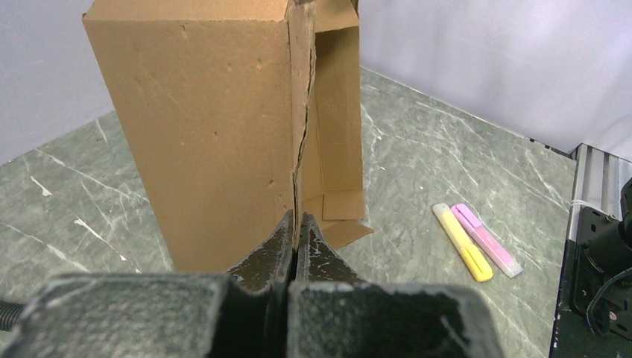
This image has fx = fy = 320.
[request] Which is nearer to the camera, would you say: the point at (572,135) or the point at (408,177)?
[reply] The point at (408,177).
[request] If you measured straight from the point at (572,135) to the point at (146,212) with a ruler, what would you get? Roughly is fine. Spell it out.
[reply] Seventy-seven centimetres.
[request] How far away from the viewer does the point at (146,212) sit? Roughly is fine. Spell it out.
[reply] Forty-two centimetres.
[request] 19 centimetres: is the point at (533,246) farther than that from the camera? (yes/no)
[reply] Yes.
